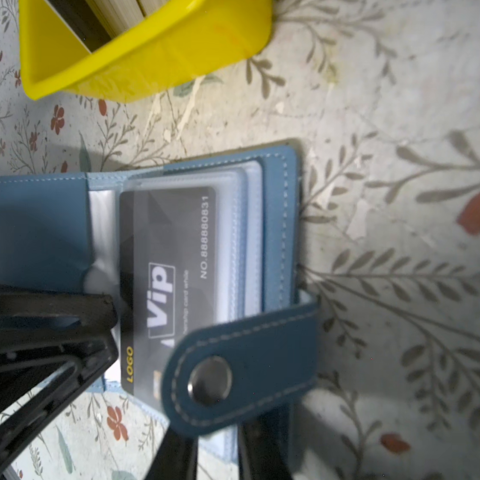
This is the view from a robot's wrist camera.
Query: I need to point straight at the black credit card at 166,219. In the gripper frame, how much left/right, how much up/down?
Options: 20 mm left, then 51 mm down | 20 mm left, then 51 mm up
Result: 20 mm left, then 51 mm up
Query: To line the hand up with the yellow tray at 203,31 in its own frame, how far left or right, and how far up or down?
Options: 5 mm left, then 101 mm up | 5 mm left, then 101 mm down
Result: 5 mm left, then 101 mm up
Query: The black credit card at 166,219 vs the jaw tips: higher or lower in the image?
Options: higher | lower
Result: higher
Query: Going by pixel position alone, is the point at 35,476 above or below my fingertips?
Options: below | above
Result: below
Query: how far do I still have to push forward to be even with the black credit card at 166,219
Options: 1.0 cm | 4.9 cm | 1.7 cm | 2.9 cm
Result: 2.9 cm
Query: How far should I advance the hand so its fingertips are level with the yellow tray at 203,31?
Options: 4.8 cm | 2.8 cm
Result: 2.8 cm
